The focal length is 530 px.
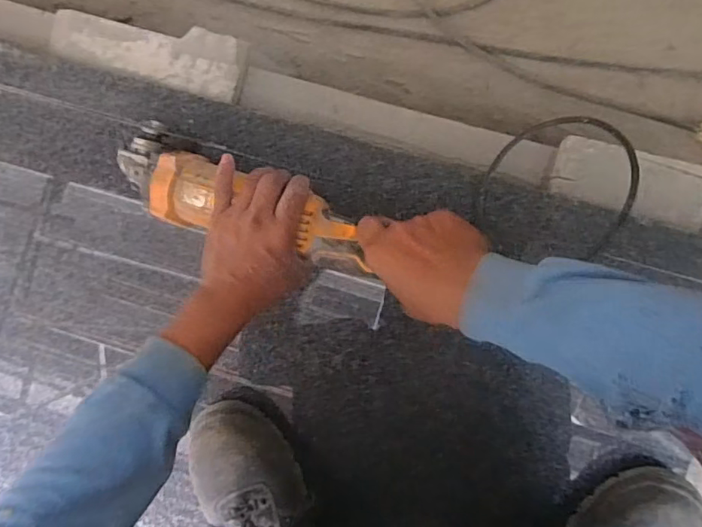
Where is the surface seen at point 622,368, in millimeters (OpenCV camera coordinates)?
(158, 61, 304)

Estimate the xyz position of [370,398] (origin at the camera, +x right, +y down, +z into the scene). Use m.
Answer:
(0.023, 0.158, 0.613)

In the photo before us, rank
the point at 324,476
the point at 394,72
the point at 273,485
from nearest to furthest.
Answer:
1. the point at 273,485
2. the point at 324,476
3. the point at 394,72

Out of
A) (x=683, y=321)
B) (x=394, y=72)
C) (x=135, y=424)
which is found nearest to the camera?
(x=683, y=321)

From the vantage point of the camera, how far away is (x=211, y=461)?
0.56 meters

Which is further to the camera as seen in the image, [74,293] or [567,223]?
[74,293]

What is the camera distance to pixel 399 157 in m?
0.59

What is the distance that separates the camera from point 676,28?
2.366ft

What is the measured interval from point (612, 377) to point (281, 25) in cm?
67.5

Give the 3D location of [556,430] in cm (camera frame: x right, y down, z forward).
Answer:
(23.1, 18.8, 58.9)

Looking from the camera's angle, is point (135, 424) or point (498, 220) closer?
point (135, 424)

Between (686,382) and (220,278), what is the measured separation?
34.8 centimetres

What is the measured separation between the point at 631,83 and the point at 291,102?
0.48 m

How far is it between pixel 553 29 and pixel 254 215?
541 mm

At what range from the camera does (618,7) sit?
72.4cm

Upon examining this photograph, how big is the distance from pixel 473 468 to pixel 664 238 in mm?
335

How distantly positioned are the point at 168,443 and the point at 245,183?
23.1cm

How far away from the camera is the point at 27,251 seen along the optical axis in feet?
2.13

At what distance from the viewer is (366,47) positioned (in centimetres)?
76.1

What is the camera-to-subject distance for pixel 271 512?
54.8cm

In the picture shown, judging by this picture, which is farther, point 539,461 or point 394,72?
point 394,72

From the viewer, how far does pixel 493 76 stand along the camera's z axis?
74.5cm

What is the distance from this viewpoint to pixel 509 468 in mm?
603
